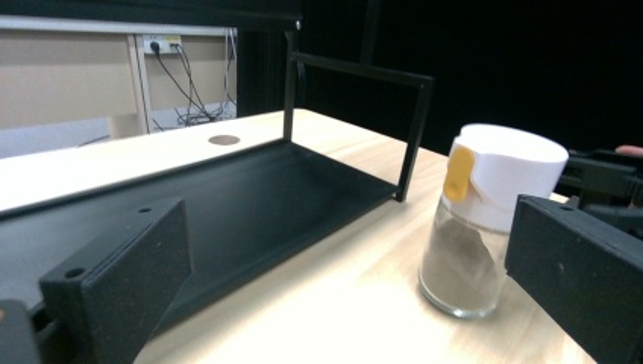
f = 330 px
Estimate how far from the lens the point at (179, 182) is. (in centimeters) About 31.9 centimeters from the camera.
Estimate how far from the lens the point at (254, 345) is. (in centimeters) About 17.7 centimeters from the camera.
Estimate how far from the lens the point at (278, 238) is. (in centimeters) About 25.5 centimeters from the camera.
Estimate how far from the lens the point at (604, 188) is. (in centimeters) About 20.0 centimeters from the camera.
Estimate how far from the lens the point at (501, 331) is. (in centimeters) About 20.0 centimeters from the camera.
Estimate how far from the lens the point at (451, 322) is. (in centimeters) About 20.3 centimeters from the camera.
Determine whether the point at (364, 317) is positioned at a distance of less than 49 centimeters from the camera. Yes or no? Yes
